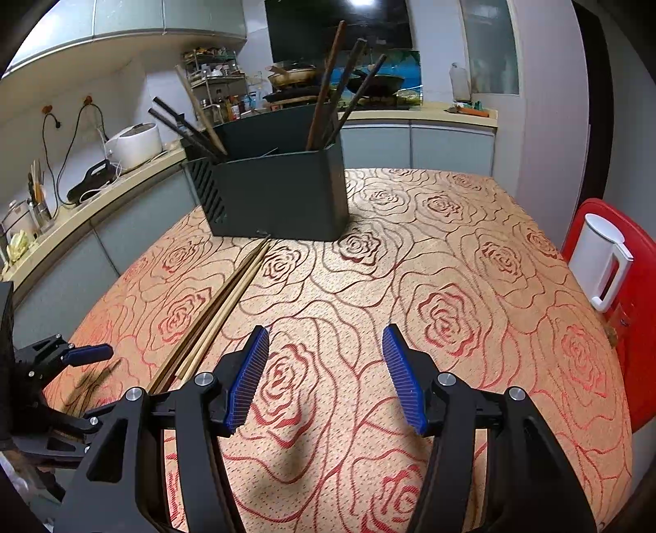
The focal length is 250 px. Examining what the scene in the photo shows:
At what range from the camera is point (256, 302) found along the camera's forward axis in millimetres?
241

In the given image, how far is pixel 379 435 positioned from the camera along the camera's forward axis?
13.0cm

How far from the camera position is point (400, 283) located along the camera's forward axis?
23.7 cm

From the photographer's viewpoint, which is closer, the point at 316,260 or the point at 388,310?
the point at 388,310

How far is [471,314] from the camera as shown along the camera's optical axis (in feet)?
0.633

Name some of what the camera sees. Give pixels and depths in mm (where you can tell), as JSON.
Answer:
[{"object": "red chair", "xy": [632, 312]}, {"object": "kitchen counter", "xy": [85, 213]}, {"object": "white jug", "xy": [599, 258]}, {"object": "rice cooker", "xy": [135, 143], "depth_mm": 780}]

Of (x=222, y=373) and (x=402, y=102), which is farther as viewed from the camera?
(x=402, y=102)

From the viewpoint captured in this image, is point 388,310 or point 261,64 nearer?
point 388,310

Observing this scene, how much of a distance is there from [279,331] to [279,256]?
11.5 centimetres

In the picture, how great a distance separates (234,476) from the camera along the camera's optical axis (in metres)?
0.112

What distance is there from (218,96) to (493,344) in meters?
1.684

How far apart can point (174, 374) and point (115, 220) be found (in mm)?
680

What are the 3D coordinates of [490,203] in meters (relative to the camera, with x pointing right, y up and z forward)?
(0.278, 0.110, 0.351)

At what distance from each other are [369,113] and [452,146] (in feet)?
1.246

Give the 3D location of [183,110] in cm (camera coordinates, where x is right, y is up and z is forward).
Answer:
(-82.4, 91.6, 107.2)

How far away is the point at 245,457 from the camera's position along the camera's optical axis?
4.87 inches

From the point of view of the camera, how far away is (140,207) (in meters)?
0.643

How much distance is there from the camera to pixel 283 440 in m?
0.134
